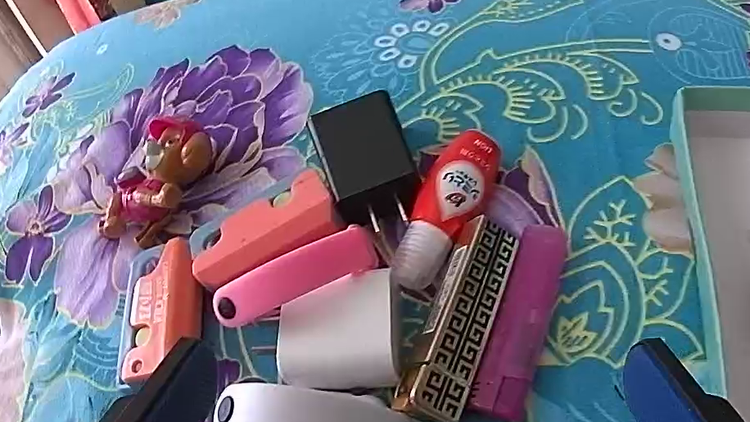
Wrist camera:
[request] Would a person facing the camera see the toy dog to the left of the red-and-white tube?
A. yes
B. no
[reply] B
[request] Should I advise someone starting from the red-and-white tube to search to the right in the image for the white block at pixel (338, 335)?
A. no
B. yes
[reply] A
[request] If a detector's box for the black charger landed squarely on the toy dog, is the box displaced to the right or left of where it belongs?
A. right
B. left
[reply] B
